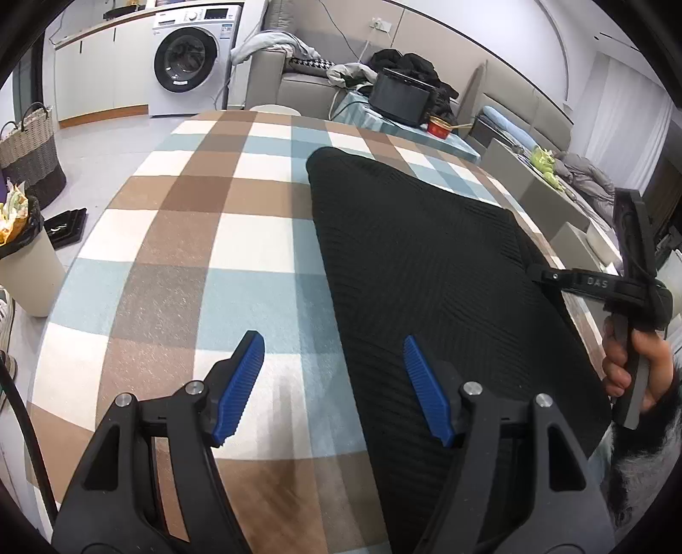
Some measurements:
The distance from the camera to the point at 271,159 is 32.4 cm.
As for the point at 286,315 and the point at 387,225, the farther away is the point at 387,225.
The distance of the point at 462,218 from the point at 286,315 is about 24.8 cm.
The range from the camera to the point at 449,105 is 152.8 cm.
In this photo, of the point at 276,76 and the point at 462,218, the more distant one is the point at 276,76.
The Euclidean distance from the point at 260,439 to the point at 271,159 measures 31.9 cm.
The range from the camera to the point at 260,439 is 12.5 cm.
